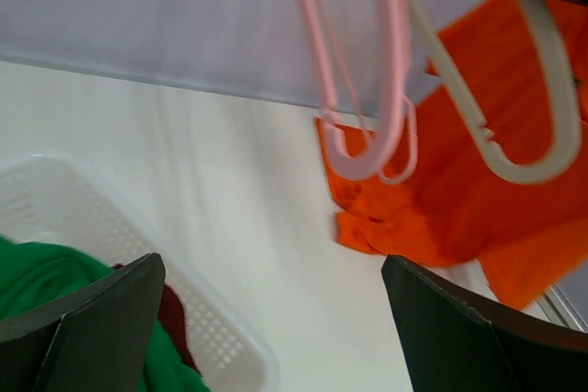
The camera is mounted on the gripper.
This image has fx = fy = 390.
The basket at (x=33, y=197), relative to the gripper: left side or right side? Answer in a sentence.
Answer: In the photo, the basket at (x=33, y=197) is found to the left of the gripper.
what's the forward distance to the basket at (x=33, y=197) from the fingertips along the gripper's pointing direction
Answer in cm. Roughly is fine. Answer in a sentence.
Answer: Only counting the approach direction, the basket at (x=33, y=197) is forward of the fingertip plane by 20 cm.
